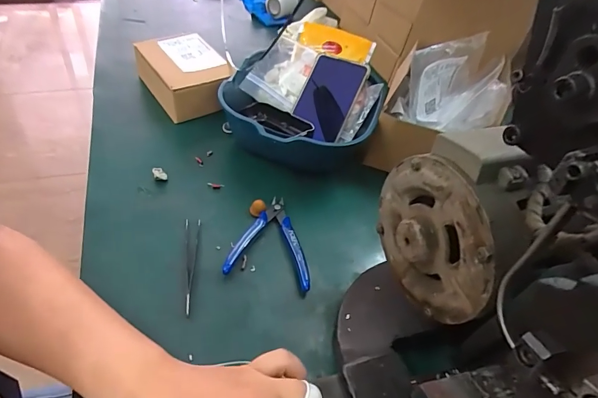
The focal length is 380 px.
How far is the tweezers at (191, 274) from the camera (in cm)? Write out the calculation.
Opposite edges: (188, 221), (187, 317)
Real size across the view ~ 10.1 cm
Size in pixels = sqrt((188 - 187)**2 + (317 - 221)**2) = 96 px
Depth = focal length * real size / size in pixels = 380 * 10.1 / 96 = 40.0 cm
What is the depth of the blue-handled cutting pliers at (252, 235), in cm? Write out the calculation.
Opposite edges: (256, 199), (304, 295)
Real size across the view ~ 11.9 cm
Size in pixels = sqrt((304 - 256)**2 + (295 - 199)**2) = 107 px
Depth = focal length * real size / size in pixels = 380 * 11.9 / 107 = 42.3 cm
